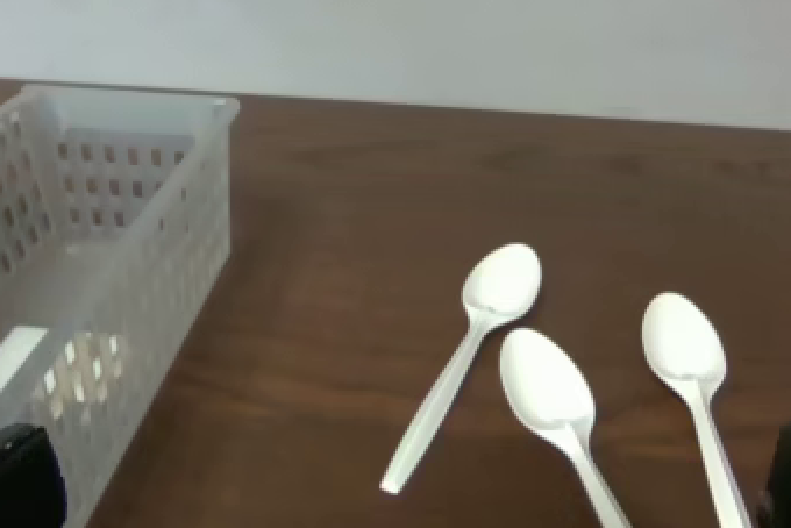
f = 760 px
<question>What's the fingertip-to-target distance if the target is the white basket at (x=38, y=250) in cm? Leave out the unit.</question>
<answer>37.3</answer>
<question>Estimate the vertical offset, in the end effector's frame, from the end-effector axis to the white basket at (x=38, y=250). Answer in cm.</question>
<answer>down: 12.0</answer>
